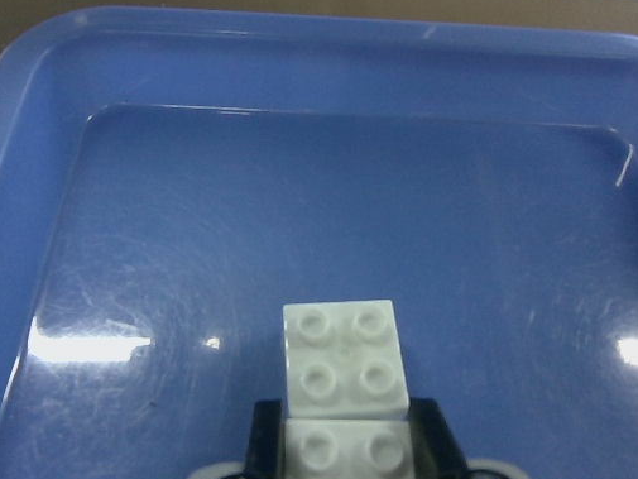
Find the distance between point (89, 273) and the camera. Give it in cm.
19.2 cm
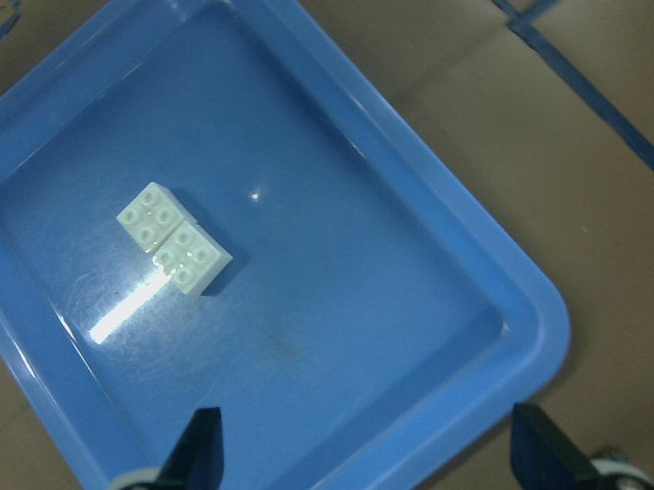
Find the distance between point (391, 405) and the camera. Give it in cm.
26.7 cm
